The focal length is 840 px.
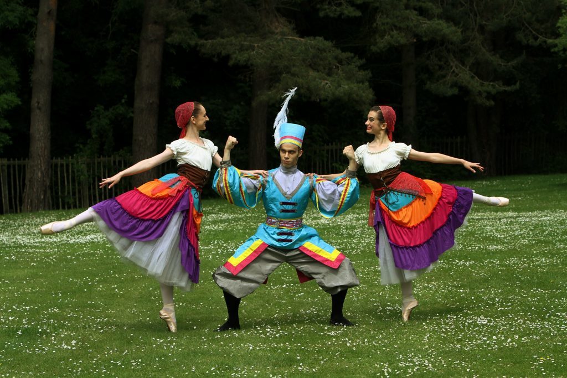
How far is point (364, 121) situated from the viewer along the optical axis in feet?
95.7

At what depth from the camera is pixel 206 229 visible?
16.5 m

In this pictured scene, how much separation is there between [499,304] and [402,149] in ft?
7.13

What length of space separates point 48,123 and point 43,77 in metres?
1.28

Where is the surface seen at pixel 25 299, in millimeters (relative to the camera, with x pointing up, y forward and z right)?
(-1387, 10508, -3228)

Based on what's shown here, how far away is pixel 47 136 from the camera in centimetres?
2311

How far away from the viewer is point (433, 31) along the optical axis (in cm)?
2409

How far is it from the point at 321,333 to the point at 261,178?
1645 mm

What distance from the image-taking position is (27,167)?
2305cm

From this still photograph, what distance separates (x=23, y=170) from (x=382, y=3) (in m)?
11.5

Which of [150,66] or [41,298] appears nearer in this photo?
[41,298]

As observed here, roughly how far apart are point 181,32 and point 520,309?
51.4 feet

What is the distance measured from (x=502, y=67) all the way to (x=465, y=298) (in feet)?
62.8

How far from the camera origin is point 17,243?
15.7 m

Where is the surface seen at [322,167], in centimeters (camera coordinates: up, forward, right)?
(69, 2731, 127)

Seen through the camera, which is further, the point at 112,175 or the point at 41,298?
the point at 112,175

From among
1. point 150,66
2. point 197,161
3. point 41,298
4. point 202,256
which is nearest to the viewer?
point 197,161

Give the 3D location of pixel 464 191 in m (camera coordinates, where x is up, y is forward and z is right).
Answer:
(-0.02, 8.83, 1.91)

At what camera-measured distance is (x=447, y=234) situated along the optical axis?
871 cm

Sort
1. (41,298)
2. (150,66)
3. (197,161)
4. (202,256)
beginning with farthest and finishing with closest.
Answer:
(150,66)
(202,256)
(41,298)
(197,161)

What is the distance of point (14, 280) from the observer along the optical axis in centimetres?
1188

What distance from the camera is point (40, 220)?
19.6 meters

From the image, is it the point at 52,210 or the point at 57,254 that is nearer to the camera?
the point at 57,254
